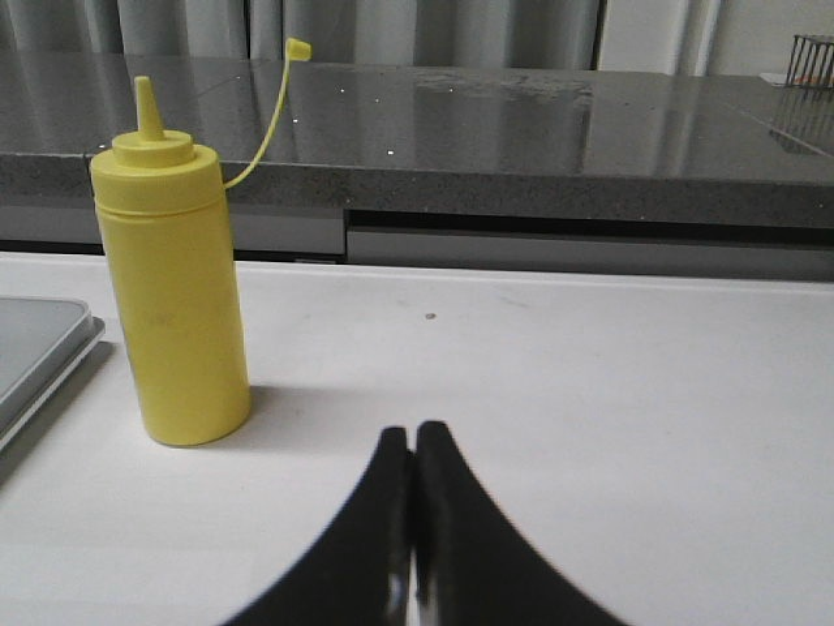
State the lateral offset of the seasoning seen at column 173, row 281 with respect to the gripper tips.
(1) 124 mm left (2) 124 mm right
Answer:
1
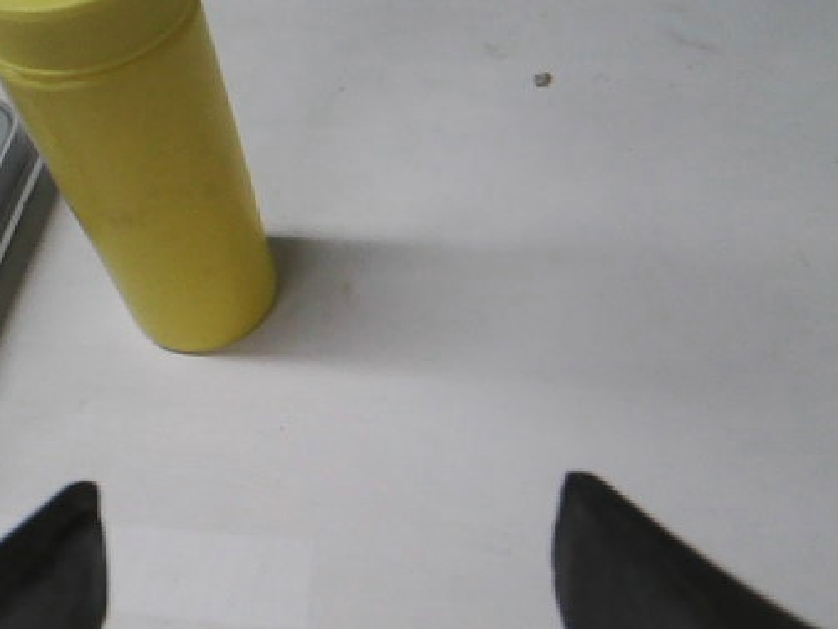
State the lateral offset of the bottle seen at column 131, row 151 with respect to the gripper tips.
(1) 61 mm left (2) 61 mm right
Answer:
1
